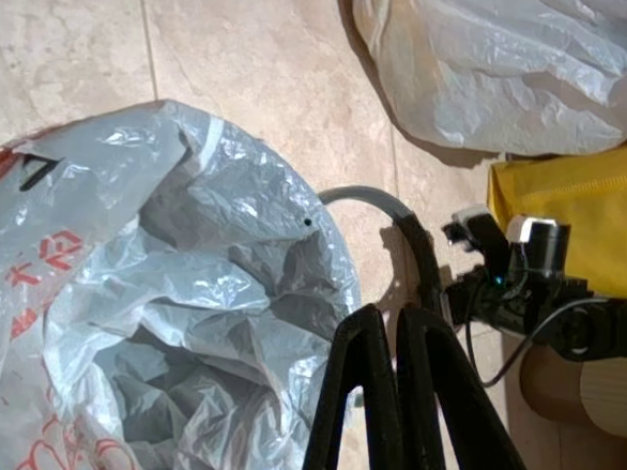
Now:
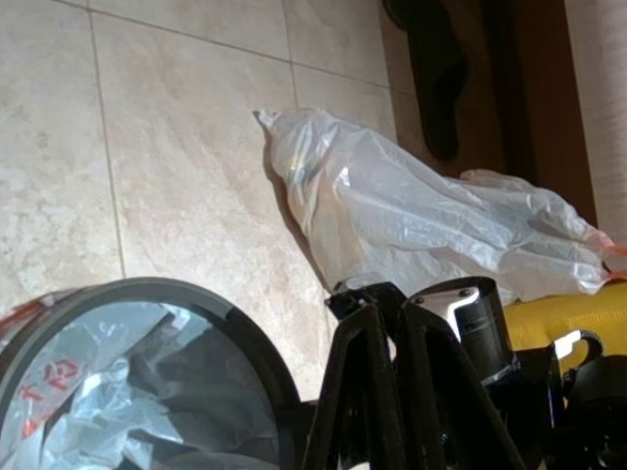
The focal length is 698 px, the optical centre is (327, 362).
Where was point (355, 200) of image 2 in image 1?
[436, 11]
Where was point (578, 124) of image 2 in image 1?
out of view
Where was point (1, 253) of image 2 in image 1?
[7, 65]
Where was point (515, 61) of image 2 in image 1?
out of view
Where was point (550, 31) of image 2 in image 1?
out of view
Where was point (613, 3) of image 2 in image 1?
out of view
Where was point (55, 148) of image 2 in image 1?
out of view
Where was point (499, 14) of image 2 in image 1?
out of view
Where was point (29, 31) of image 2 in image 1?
out of view
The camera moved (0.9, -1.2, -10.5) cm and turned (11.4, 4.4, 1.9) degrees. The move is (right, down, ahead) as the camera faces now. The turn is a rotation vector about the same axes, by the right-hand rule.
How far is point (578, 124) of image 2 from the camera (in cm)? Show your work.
In image 1: out of view, so can't triangulate
Depth by eye ≈ 122.0 cm
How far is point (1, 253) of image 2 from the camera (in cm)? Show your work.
In image 1: (7, 65)
Lens distortion: small
Corrected for the turn = (7, 65) rotated by (-11.4, -4.4, -1.9) degrees = (-46, 221)
Disparity in x = -46 - 1 = -47 px
Pixels from centre = -46 - 327 = -373 px
Depth = (focal length × move right - pixels from centre × move ahead) / disparity = (698 × 0.9 - (-373) × (-10.5)) / (-47) = (628.2 - 3916.5) / (-47) = -3288.3 / (-47) = 70.0 cm
